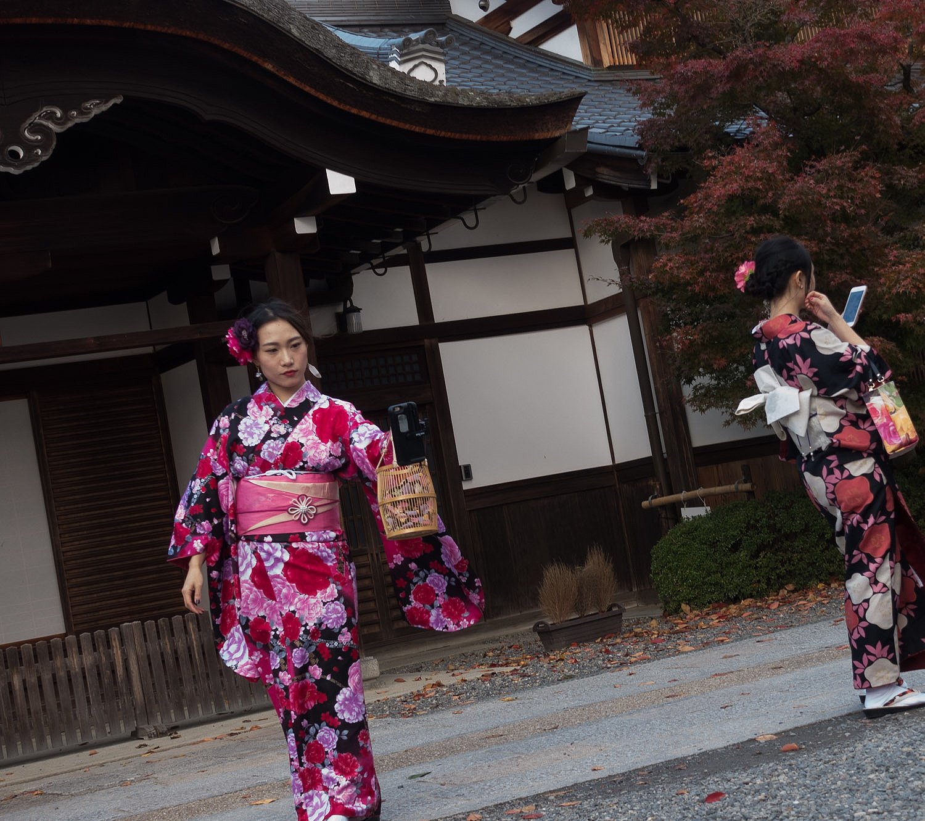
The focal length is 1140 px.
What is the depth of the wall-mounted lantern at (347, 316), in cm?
978.9
